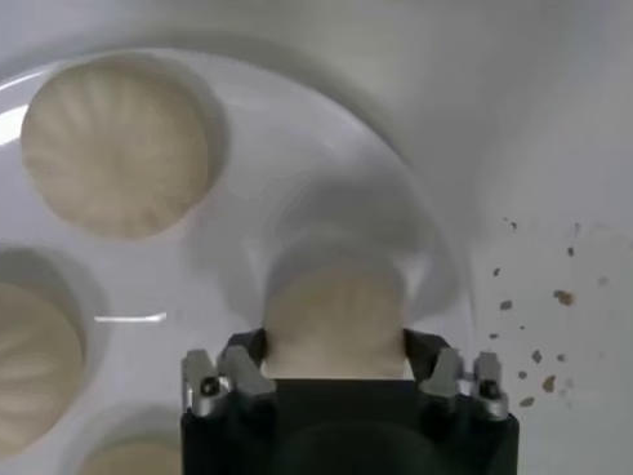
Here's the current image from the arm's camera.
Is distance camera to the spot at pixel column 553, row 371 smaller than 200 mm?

No

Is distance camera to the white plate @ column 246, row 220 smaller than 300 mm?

Yes

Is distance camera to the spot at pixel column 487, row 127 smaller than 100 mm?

No

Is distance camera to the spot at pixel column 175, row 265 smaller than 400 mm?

Yes

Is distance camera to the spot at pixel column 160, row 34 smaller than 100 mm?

No

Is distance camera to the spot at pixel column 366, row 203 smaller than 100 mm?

No

